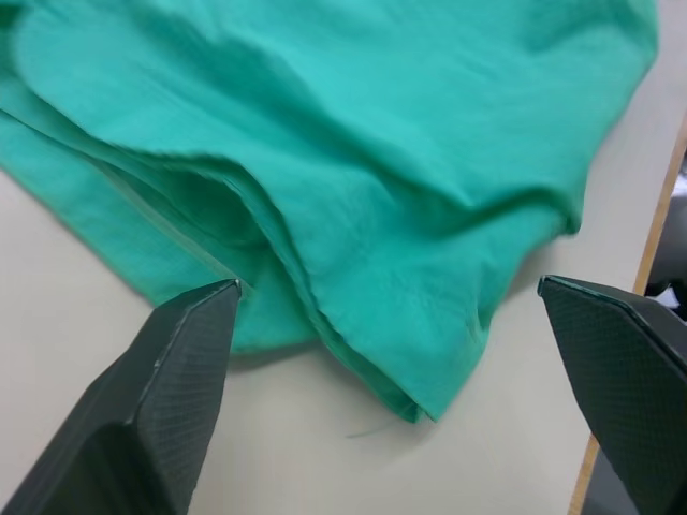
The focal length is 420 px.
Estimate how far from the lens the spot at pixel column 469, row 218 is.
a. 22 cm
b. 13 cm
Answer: b. 13 cm
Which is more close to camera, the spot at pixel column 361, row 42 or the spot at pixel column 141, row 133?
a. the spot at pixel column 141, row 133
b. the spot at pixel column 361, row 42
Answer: a. the spot at pixel column 141, row 133
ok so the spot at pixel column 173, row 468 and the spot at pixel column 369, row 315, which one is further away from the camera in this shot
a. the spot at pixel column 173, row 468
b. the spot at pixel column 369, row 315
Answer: b. the spot at pixel column 369, row 315
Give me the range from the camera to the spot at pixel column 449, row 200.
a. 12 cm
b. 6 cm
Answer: a. 12 cm
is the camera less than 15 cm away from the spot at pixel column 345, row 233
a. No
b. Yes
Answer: b. Yes
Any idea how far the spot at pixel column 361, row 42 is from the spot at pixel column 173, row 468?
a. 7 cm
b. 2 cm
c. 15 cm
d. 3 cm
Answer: c. 15 cm
